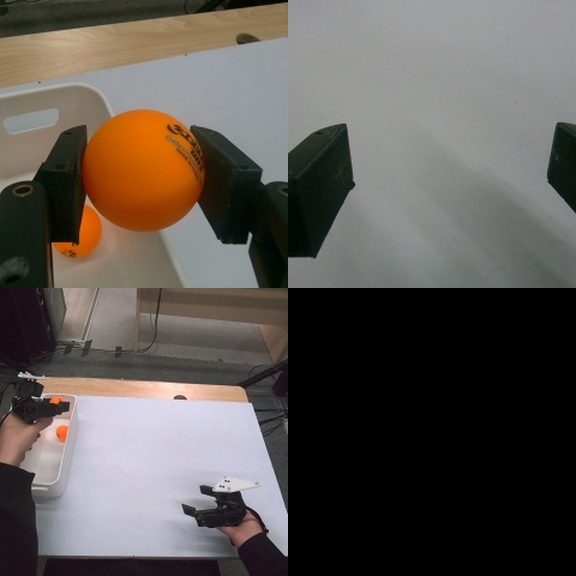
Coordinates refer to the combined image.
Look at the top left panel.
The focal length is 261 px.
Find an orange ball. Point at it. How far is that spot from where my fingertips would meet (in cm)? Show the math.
Where the fingertips would meet: pixel (135, 158), depth ≈ 11.2 cm
Orange ball: pixel (143, 168), depth ≈ 8.0 cm
Ahead = object depth - fingertip depth = 8.0 - 11.2 = -3.2 cm
Right of the fingertips ≈ -0.1 cm
Down from the fingertips ≈ 0.1 cm
Distance = √(ahead² + right² + down²) = √((-3.2)² + (-0.1)² + 0.1²) = 3.2 cm
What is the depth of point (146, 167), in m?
0.080
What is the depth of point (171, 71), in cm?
33.8
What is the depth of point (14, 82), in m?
0.318
